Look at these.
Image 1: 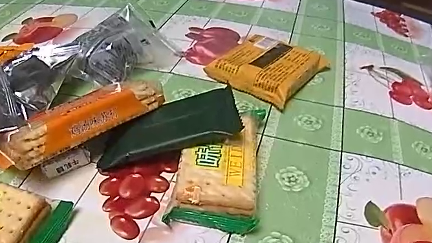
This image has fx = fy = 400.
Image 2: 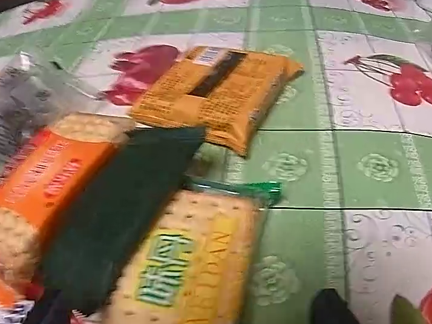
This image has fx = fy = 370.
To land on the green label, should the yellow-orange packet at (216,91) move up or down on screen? down
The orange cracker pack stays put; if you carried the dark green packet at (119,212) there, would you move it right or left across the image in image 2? left
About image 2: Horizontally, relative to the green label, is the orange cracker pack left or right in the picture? left
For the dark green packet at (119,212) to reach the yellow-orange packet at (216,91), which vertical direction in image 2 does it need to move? up
